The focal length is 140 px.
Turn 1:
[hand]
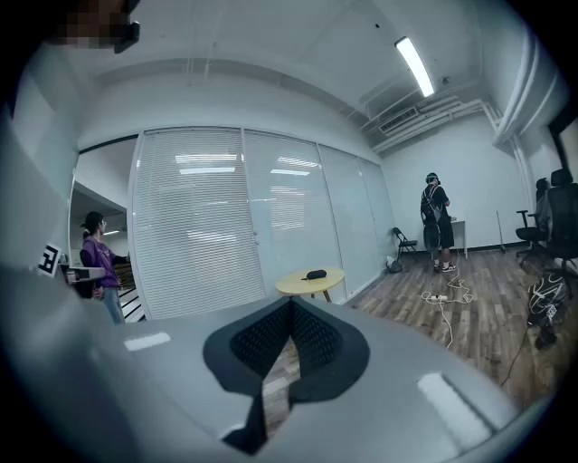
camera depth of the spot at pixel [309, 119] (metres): 2.0
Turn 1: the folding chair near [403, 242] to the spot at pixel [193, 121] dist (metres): 4.5
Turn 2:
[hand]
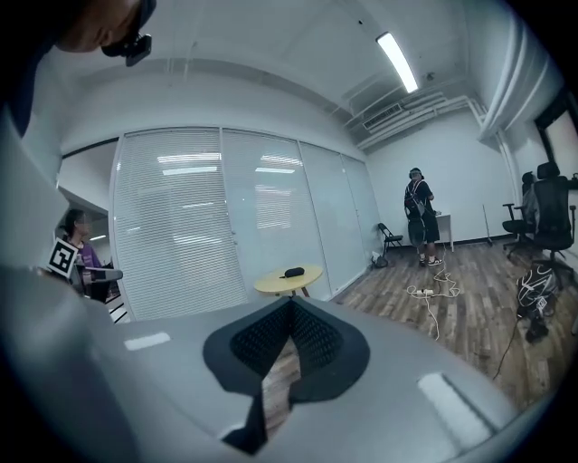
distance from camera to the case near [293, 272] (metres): 1.1
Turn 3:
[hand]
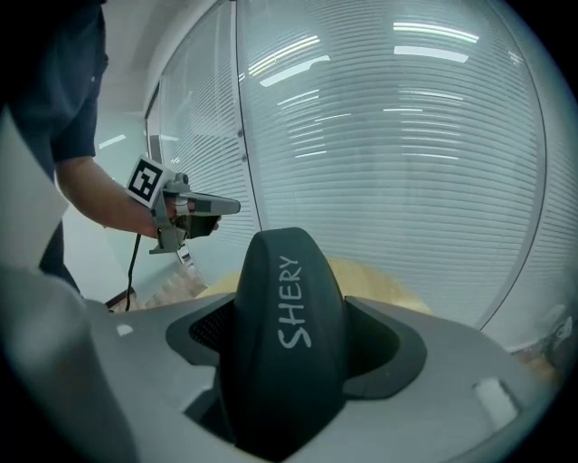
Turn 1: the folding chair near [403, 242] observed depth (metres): 2.8
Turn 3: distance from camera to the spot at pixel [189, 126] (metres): 0.6
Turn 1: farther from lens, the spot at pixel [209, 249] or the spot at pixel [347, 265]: spot at pixel [347, 265]
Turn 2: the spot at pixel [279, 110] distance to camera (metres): 1.9
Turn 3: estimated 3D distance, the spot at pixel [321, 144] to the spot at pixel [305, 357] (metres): 0.4
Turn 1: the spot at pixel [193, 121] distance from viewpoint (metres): 1.1
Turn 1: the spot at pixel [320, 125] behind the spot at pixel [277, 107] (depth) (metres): 0.4
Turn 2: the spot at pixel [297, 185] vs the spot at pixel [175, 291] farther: spot at pixel [297, 185]
